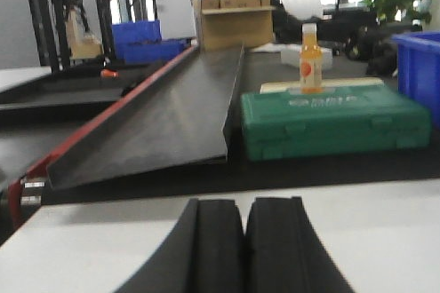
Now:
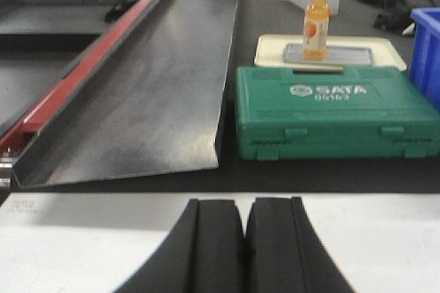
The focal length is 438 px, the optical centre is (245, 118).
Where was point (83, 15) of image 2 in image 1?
[100, 94]
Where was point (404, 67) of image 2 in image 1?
hidden
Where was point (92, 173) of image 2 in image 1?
[116, 172]
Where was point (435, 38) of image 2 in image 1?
[412, 50]
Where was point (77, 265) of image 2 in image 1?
[105, 244]
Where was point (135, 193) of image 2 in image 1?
[154, 195]
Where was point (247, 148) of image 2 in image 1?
[253, 148]
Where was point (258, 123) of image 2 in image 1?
[261, 123]
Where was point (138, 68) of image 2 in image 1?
[153, 111]
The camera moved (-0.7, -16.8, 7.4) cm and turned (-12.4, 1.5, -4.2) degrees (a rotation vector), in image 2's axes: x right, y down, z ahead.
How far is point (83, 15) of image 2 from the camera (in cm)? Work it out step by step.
Match in image 1: (100, 94)
Lens distortion: small
With the camera's turn undone = (100, 94) rotated by (12.4, -1.5, 4.2) degrees = (87, -16)
Parallax in y = -16 - 15 = -31 px
Pixels from centre = -16 - 118 = -134 px
Depth = (focal length × move down - pixels from centre × move ahead) / parallax = (438 × (-16.8) - (-134) × 7.4) / (-31) = (-7358.4 - (-991.6)) / (-31) = -6366.8 / (-31) = 205.4 cm
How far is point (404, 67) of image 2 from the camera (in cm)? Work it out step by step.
Match in image 1: hidden, so can't triangulate
Estimated depth ≈ 110.7 cm
